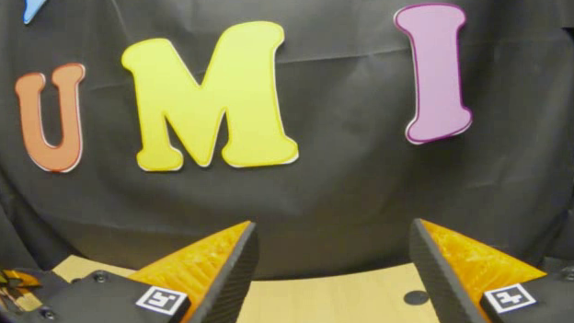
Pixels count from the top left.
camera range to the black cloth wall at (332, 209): 27.1 inches.
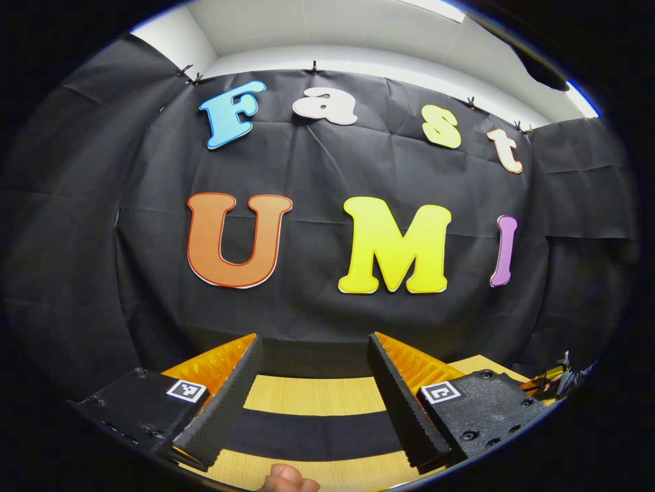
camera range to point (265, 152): 23.8 inches.
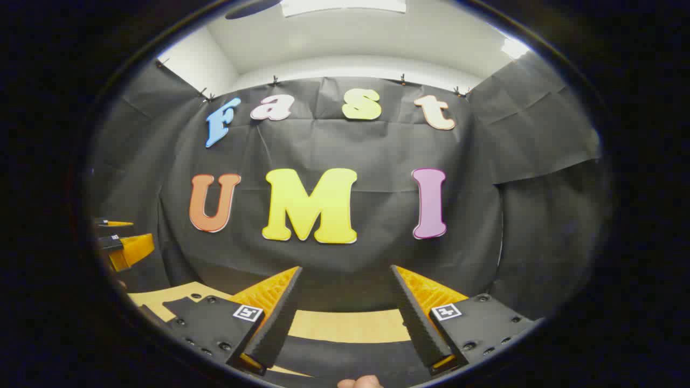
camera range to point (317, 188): 28.2 inches.
